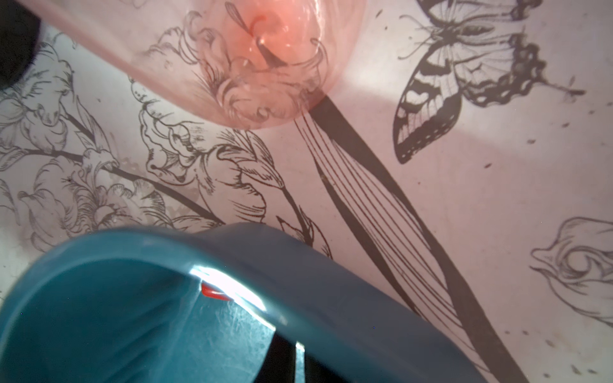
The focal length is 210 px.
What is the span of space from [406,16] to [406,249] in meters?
0.094

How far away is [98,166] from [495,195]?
204 millimetres

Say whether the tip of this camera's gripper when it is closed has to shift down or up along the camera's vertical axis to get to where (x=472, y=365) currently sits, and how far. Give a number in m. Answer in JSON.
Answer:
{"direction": "down", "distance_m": 0.020}

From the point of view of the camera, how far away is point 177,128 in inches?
4.56

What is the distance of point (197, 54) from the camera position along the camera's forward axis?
11.2 cm

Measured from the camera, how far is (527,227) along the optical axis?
8.6 cm

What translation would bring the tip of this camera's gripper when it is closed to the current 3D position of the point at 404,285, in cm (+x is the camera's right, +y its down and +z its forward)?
(4.6, -1.0, 0.1)

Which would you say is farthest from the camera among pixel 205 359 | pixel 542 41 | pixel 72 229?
pixel 72 229

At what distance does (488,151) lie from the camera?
88mm

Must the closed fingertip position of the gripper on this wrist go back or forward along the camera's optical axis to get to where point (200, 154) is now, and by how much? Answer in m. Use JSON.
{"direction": "forward", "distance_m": 0.019}

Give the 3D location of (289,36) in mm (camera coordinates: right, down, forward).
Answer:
(-5, -66, 101)

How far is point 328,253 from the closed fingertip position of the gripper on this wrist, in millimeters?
26

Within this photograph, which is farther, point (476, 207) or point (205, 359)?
point (205, 359)

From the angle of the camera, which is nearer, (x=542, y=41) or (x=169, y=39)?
(x=542, y=41)

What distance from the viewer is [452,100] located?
9.0 cm

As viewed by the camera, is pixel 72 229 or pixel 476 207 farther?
pixel 72 229

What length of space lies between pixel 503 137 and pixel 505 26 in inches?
1.59

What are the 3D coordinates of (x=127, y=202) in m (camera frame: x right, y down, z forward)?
(-0.101, 0.008, 0.124)

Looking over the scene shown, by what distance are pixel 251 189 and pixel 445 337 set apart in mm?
107

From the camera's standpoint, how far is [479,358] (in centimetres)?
9.2

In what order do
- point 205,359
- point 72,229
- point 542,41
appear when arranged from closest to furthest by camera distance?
point 542,41, point 205,359, point 72,229

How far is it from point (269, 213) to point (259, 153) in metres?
0.028

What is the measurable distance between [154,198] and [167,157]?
0.92 inches

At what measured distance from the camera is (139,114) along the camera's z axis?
120 mm

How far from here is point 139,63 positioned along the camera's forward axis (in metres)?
0.119

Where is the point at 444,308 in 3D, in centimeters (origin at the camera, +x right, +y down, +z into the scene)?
(6.2, 4.9, 9.4)

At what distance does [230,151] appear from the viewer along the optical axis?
4.34 inches
